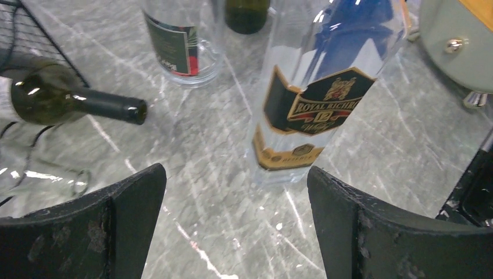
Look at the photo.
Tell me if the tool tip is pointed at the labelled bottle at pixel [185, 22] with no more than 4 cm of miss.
No.
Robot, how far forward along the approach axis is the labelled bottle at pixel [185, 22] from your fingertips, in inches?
About 6.8 in.
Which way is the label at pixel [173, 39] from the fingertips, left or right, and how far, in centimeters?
7.4 cm left.
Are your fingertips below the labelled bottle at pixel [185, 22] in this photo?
Yes.
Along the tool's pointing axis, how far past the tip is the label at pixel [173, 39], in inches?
About 6.9 in.
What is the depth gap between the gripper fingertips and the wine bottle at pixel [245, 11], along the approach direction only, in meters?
About 0.302 m.
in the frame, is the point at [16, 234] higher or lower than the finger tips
Lower.
